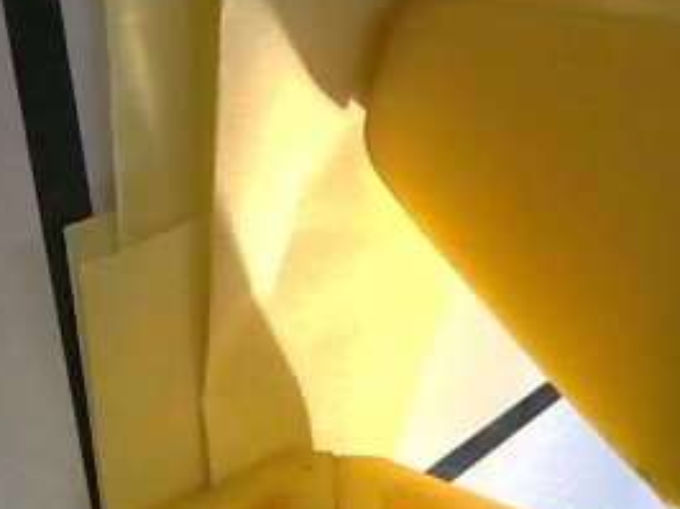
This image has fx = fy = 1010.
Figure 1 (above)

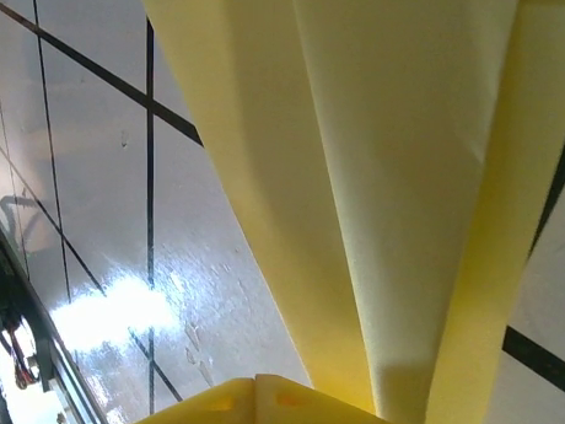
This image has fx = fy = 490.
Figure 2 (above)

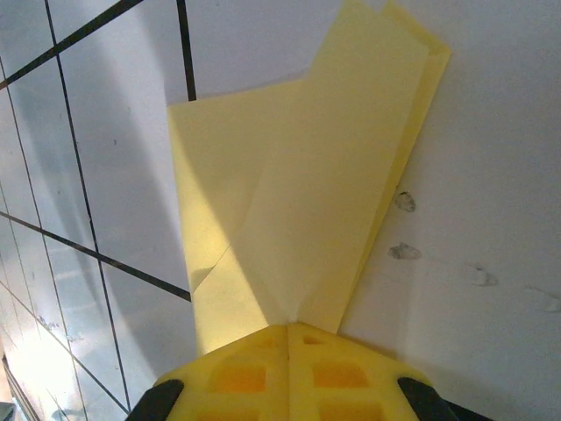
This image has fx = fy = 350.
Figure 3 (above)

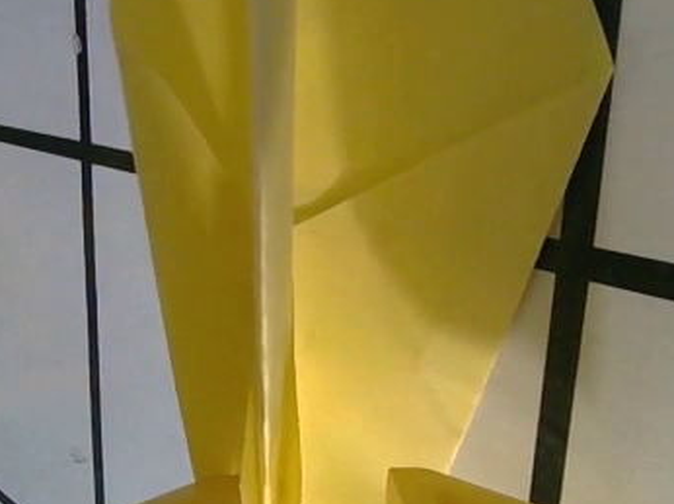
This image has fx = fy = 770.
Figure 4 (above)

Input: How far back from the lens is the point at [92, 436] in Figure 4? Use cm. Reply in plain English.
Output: Roughly 16.8 cm.
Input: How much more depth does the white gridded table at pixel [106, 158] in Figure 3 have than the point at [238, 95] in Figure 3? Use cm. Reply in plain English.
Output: Looks like 6.0 cm.
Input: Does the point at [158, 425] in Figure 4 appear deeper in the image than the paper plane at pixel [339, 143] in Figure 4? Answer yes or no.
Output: Yes
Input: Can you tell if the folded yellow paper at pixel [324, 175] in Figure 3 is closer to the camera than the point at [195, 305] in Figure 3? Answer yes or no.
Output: Yes
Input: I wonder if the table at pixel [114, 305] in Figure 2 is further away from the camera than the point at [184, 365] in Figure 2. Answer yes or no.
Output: Yes
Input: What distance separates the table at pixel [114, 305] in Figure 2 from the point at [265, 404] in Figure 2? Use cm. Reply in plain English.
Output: My estimate is 14.4 cm.
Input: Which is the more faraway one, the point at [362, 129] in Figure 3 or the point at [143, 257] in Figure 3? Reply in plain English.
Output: The point at [143, 257] in Figure 3 lies farther out.
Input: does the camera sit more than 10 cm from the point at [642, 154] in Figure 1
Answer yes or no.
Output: No
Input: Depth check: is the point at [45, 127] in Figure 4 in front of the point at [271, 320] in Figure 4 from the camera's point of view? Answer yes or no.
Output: No
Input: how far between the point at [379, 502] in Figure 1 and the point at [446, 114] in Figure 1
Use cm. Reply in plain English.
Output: It's about 3.2 cm.
